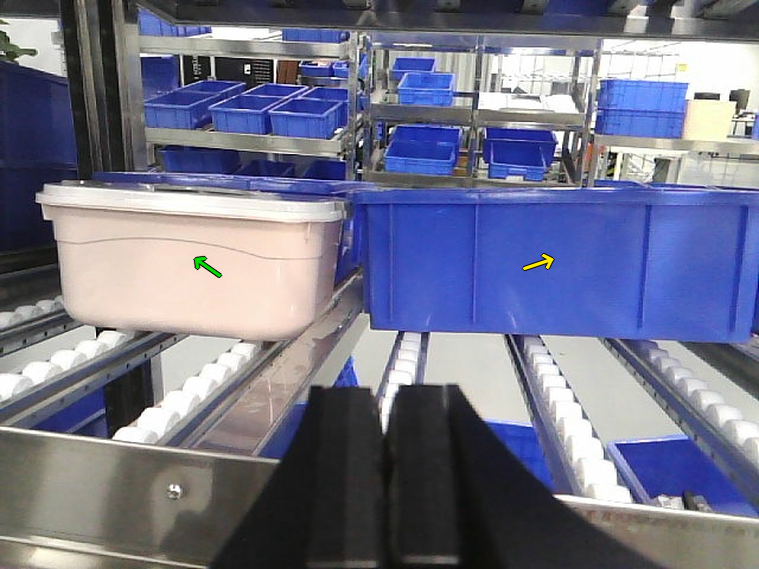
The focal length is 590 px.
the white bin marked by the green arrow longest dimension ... 29.0 cm
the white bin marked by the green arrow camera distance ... 59.7 cm
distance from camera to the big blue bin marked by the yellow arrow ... 67.1 cm
